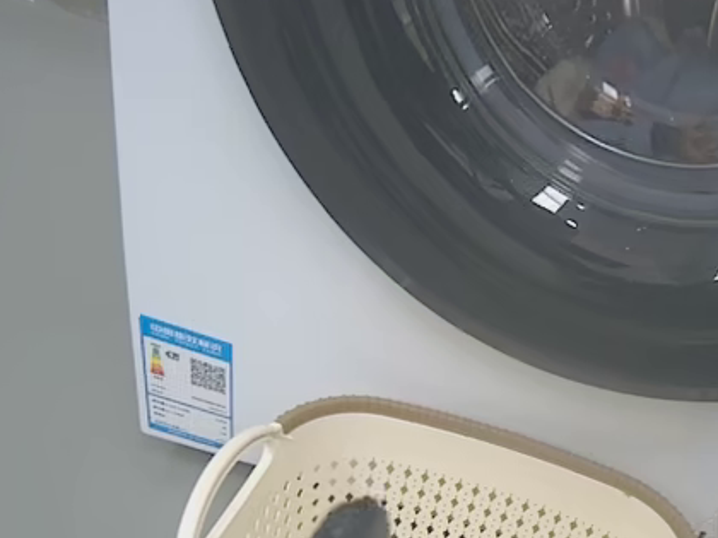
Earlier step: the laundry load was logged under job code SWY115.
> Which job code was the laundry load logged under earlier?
SWY115
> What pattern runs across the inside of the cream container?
Rows of small holes
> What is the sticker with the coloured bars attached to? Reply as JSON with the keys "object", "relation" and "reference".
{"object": "sticker", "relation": "on", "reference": "white washing machine"}
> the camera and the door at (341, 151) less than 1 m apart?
Yep.
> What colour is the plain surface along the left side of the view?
Grey
